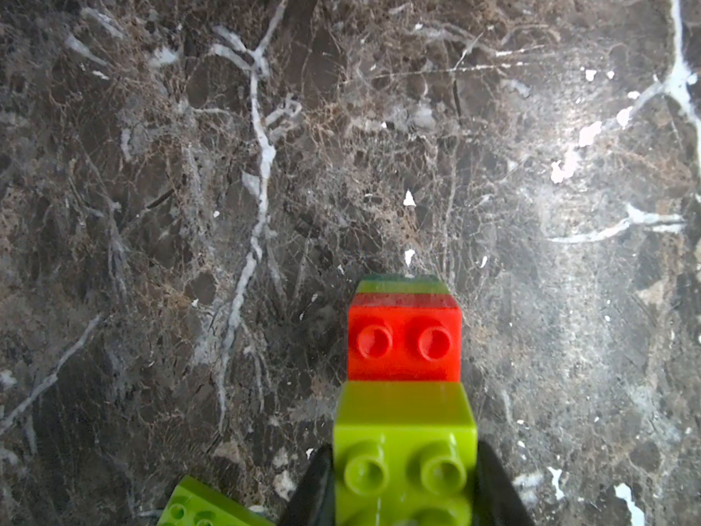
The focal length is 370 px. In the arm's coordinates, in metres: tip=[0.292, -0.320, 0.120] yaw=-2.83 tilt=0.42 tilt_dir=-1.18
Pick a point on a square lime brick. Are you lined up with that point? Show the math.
Square lime brick: pixel (406, 432)
Going straight down, the gripper lands at: (396, 459)
Error right in the picture ≈ 0.003 m
Error up in the picture ≈ 0.015 m
Picture right, in the arm's axes = (cos(yaw), sin(yaw)) = (cos(-2.83), sin(-2.83)) = (-0.952, -0.307)
Picture up, in the arm's axes = (-sin(yaw), cos(yaw)) = (0.307, -0.952)
Move = error right × picture right + error up × picture up = 0.003 × (-0.952, -0.307) + 0.015 × (0.307, -0.952) = (0.002, -0.015) m
Target = tip + move = (0.292, -0.320) + (0.002, -0.015) = (0.294, -0.335) m
Length of the move = √(0.002² + (-0.015)²) = 0.015 m
Lined up (within 0.02 m)? 0.015 < 0.02, so yes
